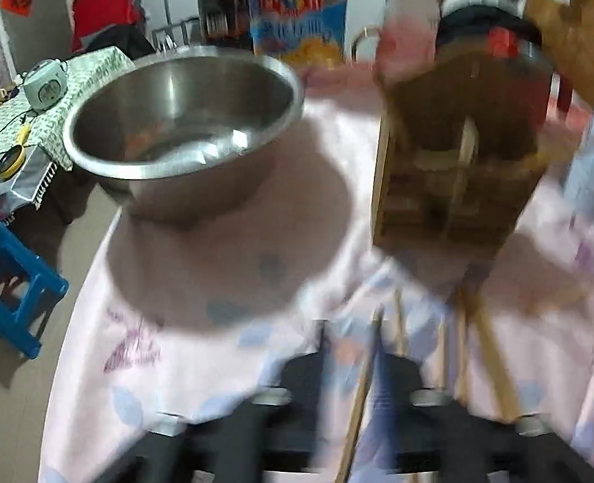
- For the spot at (x=444, y=25) and the pink floral table at pixel (x=172, y=346), how much farther from the camera is the first? Answer in a sentence.
- The gap is 57.2 cm.
- am i right that the wooden chopstick holder at pixel (x=456, y=167) is further from camera than the steel bowl at pixel (x=183, y=134)
(yes/no)
- No
- Estimate the camera's range to the spot at (x=296, y=284). Answer in a sentence.
- It's roughly 31.8 cm from the lens.
- Along the optical axis, what's the offset from the spot at (x=431, y=140) to the spot at (x=545, y=5)? Answer in a sentence.
- The gap is 42.0 cm.
- Tell me the distance from the viewpoint to the spot at (x=305, y=294). Tell me briefly.
- Somewhere near 31.0 cm.
- Report the depth value at the spot at (x=164, y=210). Tell me briefly.
- Roughly 32.8 cm from the viewpoint.
- Estimate, in the real 3D scene, the distance from the steel bowl at pixel (x=183, y=134) to the pink floral table at pixel (x=172, y=346). Tell me briefly.
- Looks like 30.3 cm.
- Now find how far the wooden chopstick holder at pixel (x=456, y=167) is from the spot at (x=545, y=5). Answer in a sentence.
- I get 107.7 cm.
